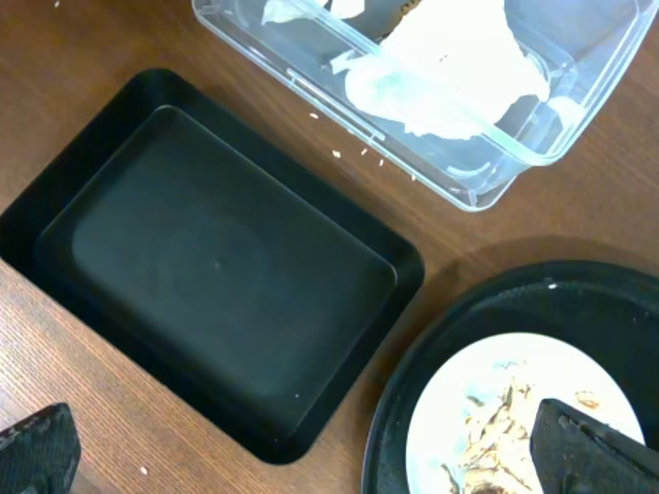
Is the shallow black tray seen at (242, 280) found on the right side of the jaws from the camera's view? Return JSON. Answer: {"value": false}
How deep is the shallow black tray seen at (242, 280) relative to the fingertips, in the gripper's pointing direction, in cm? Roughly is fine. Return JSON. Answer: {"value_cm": 26}
